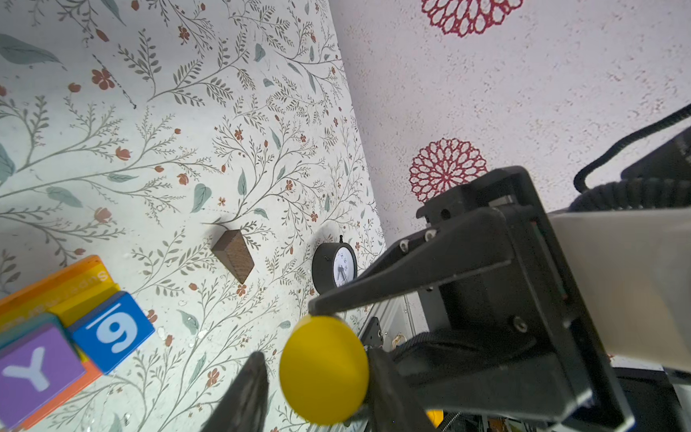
- please estimate depth for the yellow cylinder @ 324,370
Use inches. No need to be exact.
- 3 inches
- Please estimate how far the dark brown bar @ 234,256 lies from the yellow cylinder @ 324,370. Use inches. No need to be exact.
- 9 inches
- Does the dark brown bar @ 234,256 or the point at 525,306 sit farther from the camera?
- The dark brown bar @ 234,256
- Hey, which is nearer the camera, the point at 331,306 or the point at 95,32?
- The point at 331,306
- How much further from the camera does the point at 517,48 appear to be than the point at 175,259? Use inches. No need to be exact.
- 11 inches
- The point at 306,261 or the point at 13,389: which one is farther away from the camera?
- The point at 306,261
